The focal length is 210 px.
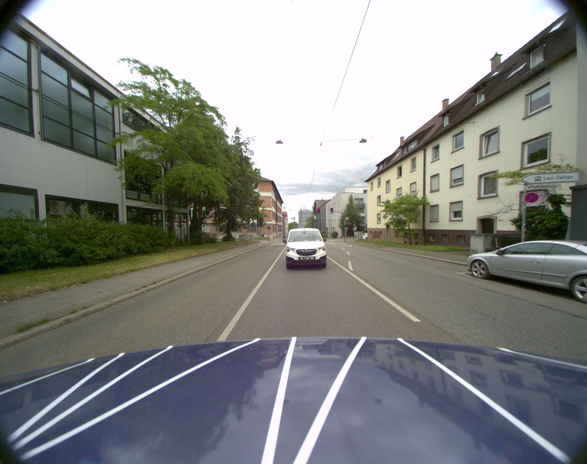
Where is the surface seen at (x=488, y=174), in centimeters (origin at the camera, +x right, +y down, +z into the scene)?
(1357, -414, 1439)

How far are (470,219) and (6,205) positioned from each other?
88.6 feet

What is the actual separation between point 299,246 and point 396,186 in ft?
79.2

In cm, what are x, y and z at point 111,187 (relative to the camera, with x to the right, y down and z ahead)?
(-1241, -320, 1398)

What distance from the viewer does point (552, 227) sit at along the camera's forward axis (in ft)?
27.5

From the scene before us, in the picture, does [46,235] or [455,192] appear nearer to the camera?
[46,235]

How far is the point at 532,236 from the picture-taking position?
9.34 metres

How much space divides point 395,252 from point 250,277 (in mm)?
13881

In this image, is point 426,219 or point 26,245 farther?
point 426,219

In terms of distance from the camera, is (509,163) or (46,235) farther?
(509,163)

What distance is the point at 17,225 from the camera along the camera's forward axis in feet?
26.9

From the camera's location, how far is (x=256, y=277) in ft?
26.4

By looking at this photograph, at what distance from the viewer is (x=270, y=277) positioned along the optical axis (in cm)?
796

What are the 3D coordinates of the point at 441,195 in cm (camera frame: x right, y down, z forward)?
(1362, -361, 1916)

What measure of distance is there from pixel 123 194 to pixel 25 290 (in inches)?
462

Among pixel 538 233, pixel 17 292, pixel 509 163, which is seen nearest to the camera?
pixel 17 292

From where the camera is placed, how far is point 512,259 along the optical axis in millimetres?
6097

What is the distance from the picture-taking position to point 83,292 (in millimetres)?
5832

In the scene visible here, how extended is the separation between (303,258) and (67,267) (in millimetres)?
9723

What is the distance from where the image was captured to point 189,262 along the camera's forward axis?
38.5 feet

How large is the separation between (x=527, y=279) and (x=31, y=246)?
16.1 meters

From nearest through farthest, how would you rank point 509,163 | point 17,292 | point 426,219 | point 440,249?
point 17,292
point 509,163
point 440,249
point 426,219

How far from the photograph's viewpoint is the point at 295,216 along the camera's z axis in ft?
184
